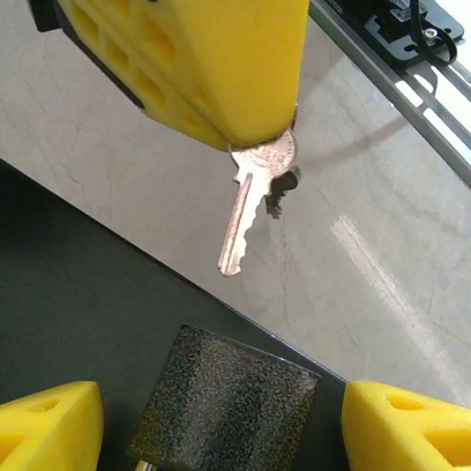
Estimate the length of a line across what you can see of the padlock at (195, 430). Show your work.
Real size ≈ 3.0 cm
Edge pixels: (142, 413), (291, 461)
Size in the image = sqrt((291 - 142)^2 + (461 - 413)^2) = 157 px
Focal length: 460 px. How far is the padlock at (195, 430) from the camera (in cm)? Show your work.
Depth = focal length * real size / size in the image = 460 * 3.0 / 157 = 8.8 cm
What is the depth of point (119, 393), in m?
0.104
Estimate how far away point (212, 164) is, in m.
0.340
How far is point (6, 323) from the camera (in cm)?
11.4
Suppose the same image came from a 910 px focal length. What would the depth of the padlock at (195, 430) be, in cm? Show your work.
Depth = focal length * real size / size in the image = 910 * 3.0 / 157 = 17.4 cm
